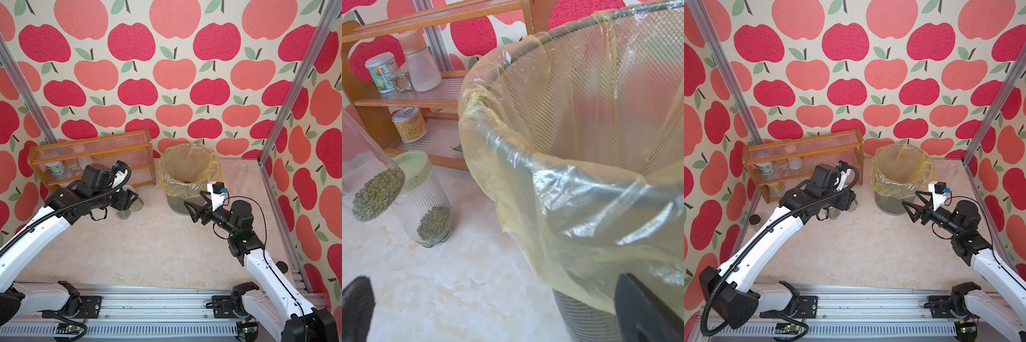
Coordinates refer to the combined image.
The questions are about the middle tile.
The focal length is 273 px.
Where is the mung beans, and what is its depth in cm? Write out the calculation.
Position in the image: (378, 193)
Opposite edges: (366, 182), (390, 204)
Size in the image = √((390 - 366)² + (204 - 182)²) = 33 px
Physical size ≈ 3.1 cm
Distance = focal length × physical size / size in the image = 273 × 3.1 / 33 = 25.6 cm
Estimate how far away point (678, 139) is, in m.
0.29
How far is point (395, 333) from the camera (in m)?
0.35
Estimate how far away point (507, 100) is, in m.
0.23
